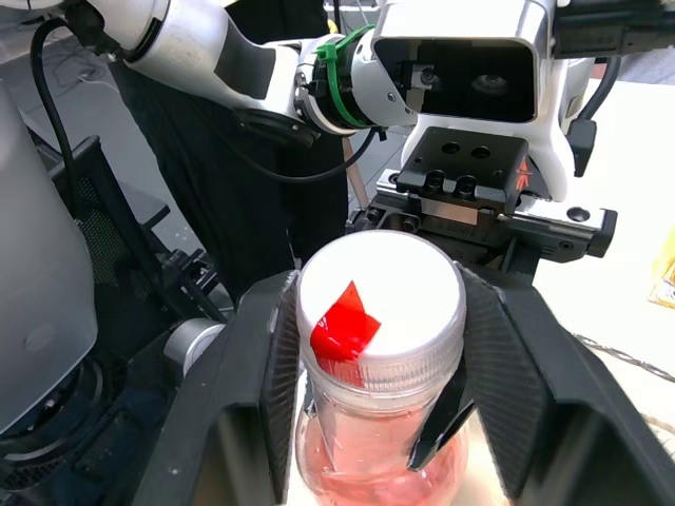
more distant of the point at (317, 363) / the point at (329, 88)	The point at (329, 88).
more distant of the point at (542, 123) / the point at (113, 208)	The point at (113, 208).
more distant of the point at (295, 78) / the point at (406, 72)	The point at (295, 78).
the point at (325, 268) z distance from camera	9.1 cm.
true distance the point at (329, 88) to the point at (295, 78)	4.1 cm.
